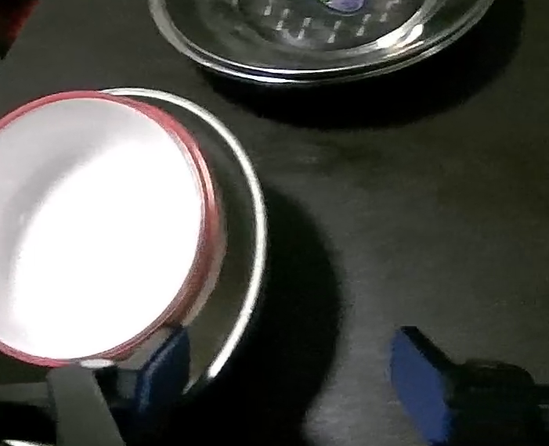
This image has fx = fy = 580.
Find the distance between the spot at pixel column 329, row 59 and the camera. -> 225 mm.
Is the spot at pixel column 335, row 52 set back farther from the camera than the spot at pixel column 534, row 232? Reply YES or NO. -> YES.
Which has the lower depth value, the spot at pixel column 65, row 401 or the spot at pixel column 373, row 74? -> The spot at pixel column 65, row 401.
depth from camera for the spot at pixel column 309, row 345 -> 203 mm.
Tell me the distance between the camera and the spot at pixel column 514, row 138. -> 219 mm.
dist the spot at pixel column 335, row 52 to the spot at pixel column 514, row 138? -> 83 mm.
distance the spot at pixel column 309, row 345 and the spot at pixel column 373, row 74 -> 102 mm.
